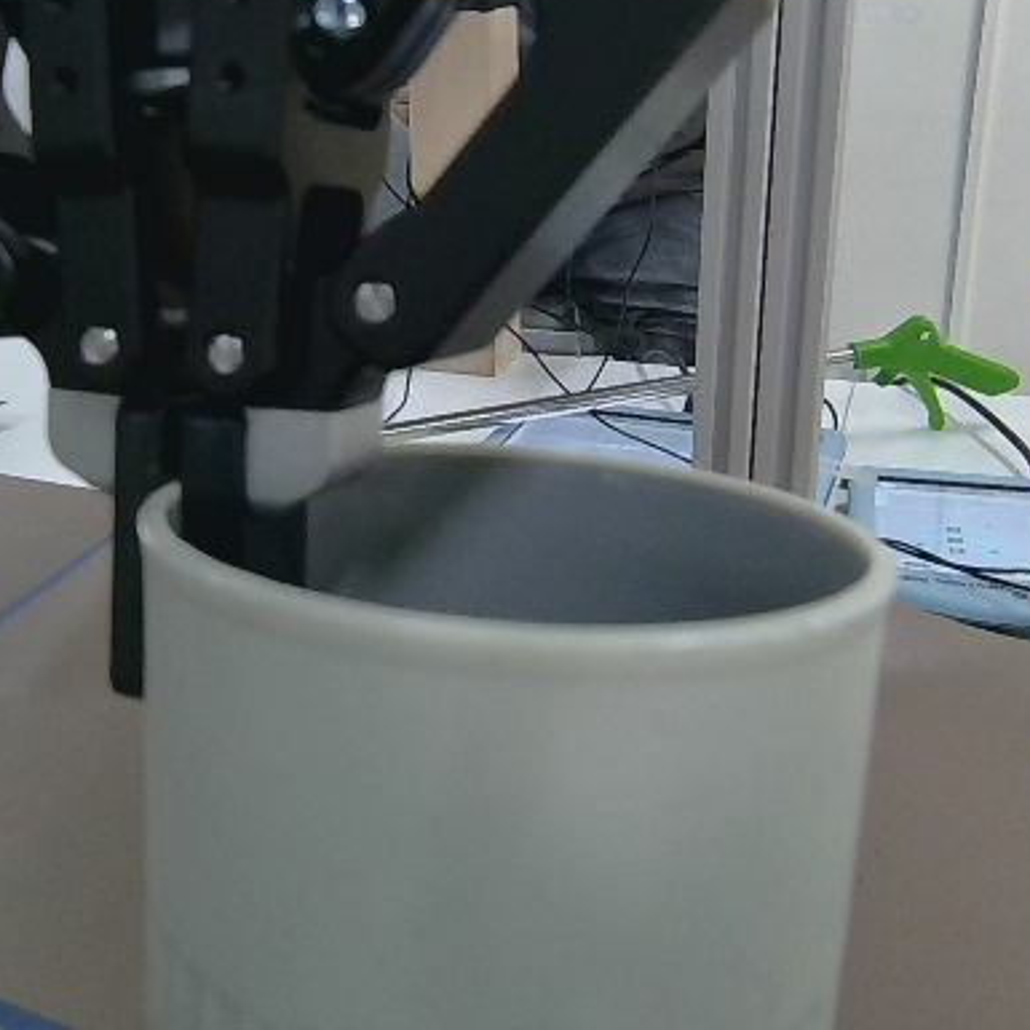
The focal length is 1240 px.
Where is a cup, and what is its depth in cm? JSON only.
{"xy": [520, 774], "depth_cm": 11.6}
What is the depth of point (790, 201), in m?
0.596
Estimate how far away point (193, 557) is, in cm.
13.5
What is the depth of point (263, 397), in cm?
15.9
